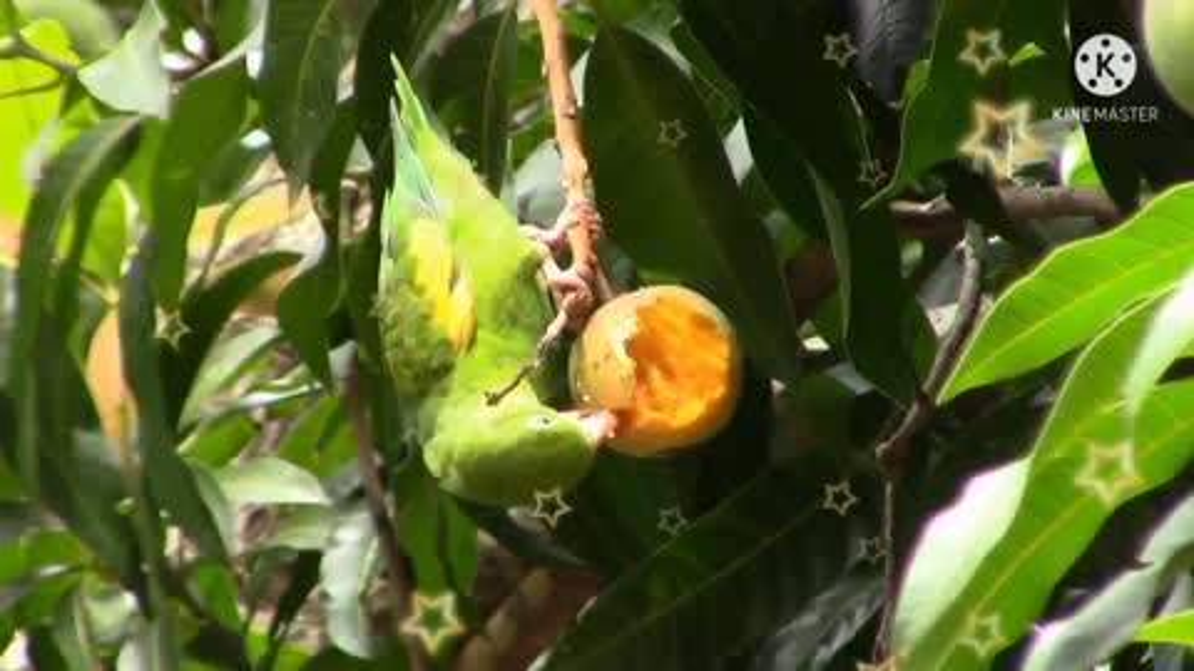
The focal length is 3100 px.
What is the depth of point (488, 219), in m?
1.25
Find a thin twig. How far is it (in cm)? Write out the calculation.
Location: (926, 411)
Edge pixels: (876, 649), (976, 227)
Apparent size = sqrt((976 - 876)^2 + (649 - 227)^2) = 434 px
True size: about 20.7 cm
Distance from the camera = focal length * true size / apparent size = 3100 * 20.7 / 434 = 147.9 cm
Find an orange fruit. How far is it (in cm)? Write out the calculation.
Location: (657, 369)
Edge pixels: (580, 334), (735, 403)
Apparent size = sqrt((735 - 580)^2 + (403 - 334)^2) = 170 px
True size: about 6.6 cm
Distance from the camera = focal length * true size / apparent size = 3100 * 6.6 / 170 = 120.4 cm
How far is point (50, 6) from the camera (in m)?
1.80
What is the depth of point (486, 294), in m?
1.23
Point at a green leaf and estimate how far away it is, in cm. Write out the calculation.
Location: (36, 262)
Edge pixels: (26, 485), (95, 127)
Apparent size = sqrt((95 - 26)^2 + (485 - 127)^2) = 365 px
True size: about 20.1 cm
Distance from the camera = focal length * true size / apparent size = 3100 * 20.1 / 365 = 170.7 cm
